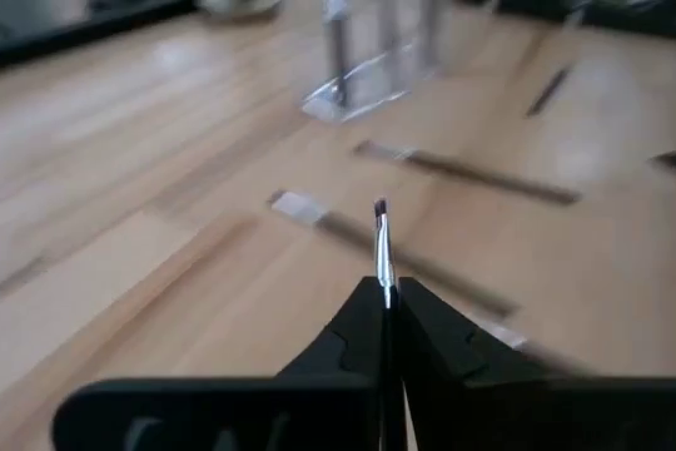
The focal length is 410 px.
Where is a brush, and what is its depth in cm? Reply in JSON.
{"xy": [419, 158], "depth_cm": 27.3}
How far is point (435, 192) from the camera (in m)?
0.247
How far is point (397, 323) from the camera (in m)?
0.092
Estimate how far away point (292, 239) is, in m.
0.211
